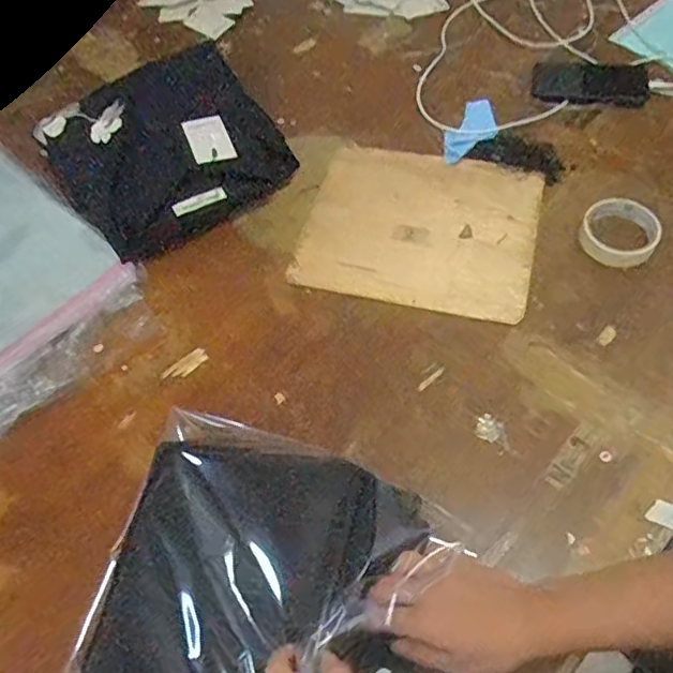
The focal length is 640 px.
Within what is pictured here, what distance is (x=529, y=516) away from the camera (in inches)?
24.19

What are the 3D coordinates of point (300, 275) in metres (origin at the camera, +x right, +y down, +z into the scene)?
(-0.044, -0.074, 0.782)

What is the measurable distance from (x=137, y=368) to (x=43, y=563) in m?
0.219

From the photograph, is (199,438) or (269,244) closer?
(199,438)

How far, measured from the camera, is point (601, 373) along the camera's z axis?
0.687 metres

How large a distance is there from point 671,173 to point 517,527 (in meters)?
0.510

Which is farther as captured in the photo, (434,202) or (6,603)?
(434,202)

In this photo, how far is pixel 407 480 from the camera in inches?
25.18

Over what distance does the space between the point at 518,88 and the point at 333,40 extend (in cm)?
30.1

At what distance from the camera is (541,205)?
2.664 feet

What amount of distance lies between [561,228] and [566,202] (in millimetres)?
43

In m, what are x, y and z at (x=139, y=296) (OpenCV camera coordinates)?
(-0.235, -0.048, 0.766)

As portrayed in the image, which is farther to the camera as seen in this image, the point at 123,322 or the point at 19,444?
the point at 123,322

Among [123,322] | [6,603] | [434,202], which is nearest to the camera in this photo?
[6,603]

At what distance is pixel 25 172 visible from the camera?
33.54 inches

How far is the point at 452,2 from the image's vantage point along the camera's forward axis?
1036 millimetres

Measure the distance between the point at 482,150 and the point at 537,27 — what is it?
292 millimetres

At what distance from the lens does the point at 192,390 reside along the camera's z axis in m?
0.712

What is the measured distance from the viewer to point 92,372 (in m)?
0.709

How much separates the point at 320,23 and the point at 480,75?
0.914 feet

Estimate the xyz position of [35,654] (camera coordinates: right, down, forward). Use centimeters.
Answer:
(-26.9, 28.4, 57.3)

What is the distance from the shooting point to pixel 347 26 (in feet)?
3.369

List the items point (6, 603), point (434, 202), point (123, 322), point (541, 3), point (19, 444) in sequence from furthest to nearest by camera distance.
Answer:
1. point (541, 3)
2. point (434, 202)
3. point (123, 322)
4. point (19, 444)
5. point (6, 603)
